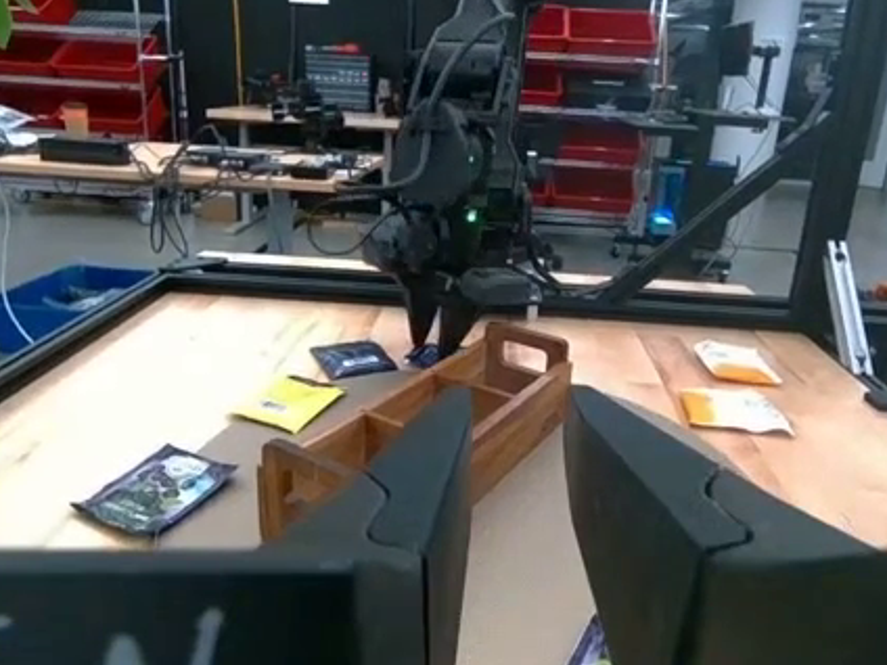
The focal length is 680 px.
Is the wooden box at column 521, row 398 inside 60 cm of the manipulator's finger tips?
yes
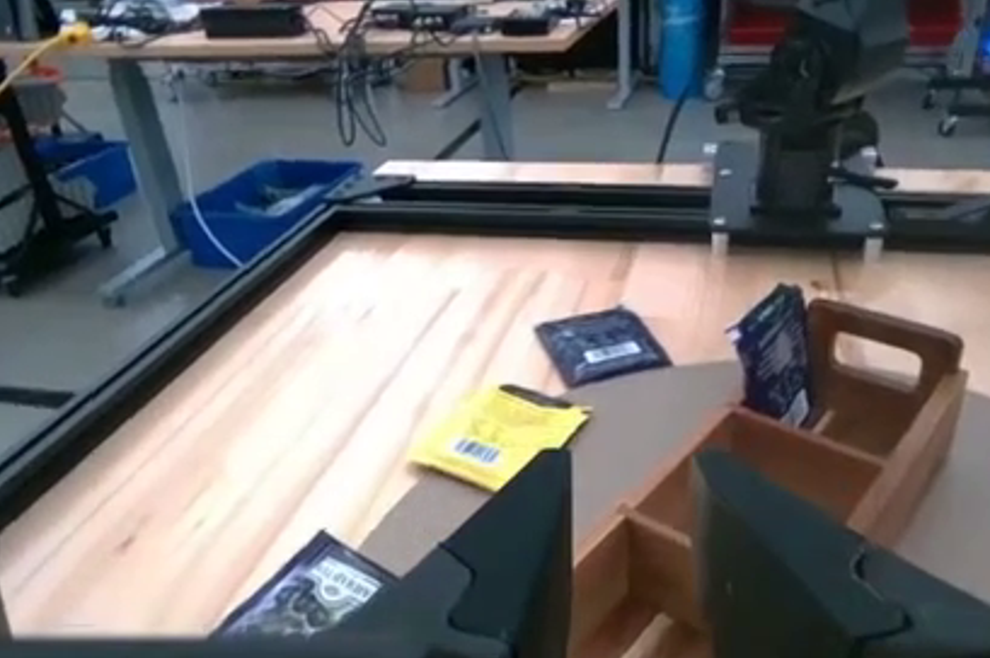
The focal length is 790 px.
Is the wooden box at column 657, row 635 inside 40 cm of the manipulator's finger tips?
yes
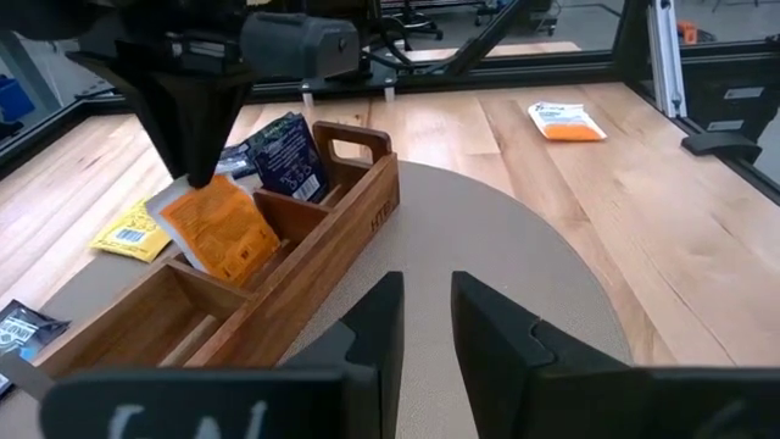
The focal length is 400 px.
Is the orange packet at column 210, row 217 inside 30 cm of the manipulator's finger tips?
yes
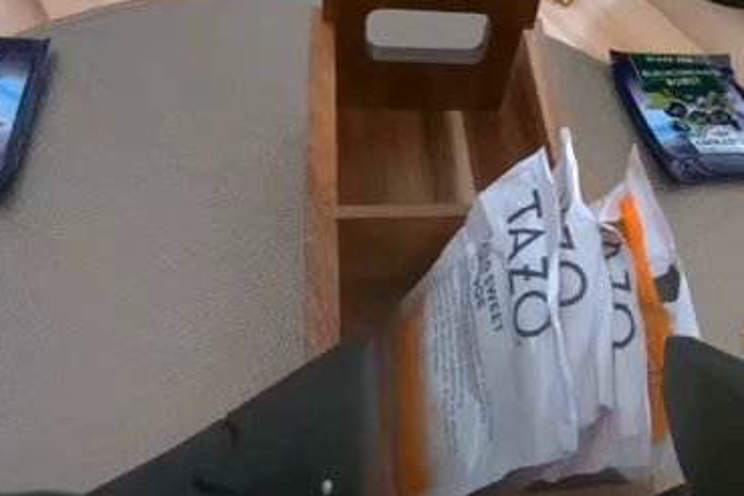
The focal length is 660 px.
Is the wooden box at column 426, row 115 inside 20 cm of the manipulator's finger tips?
yes
